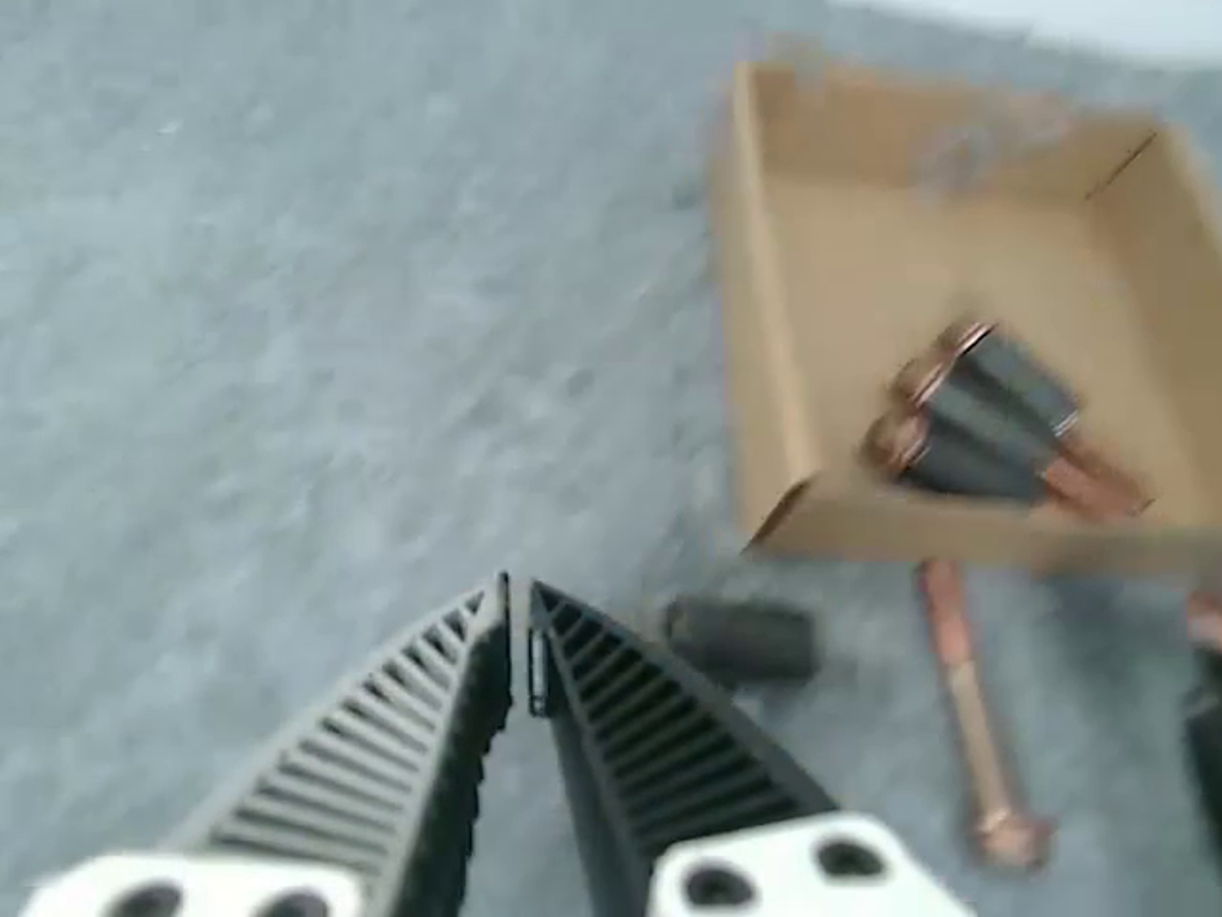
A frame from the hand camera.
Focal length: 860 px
Input: What is the depth value of the bare copper bolt at 970,715, in centimeters? No need to be exact. Format: JSON
Output: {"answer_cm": 19}
Input: From the image, estimate how long the loose black sleeve at 747,640 really is. [centimeters] No need to be exact. Format: JSON
Output: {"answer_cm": 3}
Input: If you measured straight from the bare copper bolt at 970,715 to the cardboard box at 755,306 with a ruler, what would you get, in centimeters? No need to be exact. Format: JSON
Output: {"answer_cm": 10}
Input: Depth to the cardboard box at 755,306, please. [centimeters] No need to be exact. Format: JSON
Output: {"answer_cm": 20}
Input: Along the viewing direction, how far away is the loose black sleeve at 747,640, in centimeters? No need to be exact. Format: JSON
Output: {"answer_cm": 17}
Input: Is the width of the loose black sleeve at 747,640 above 3.1cm? Format: JSON
Output: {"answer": false}
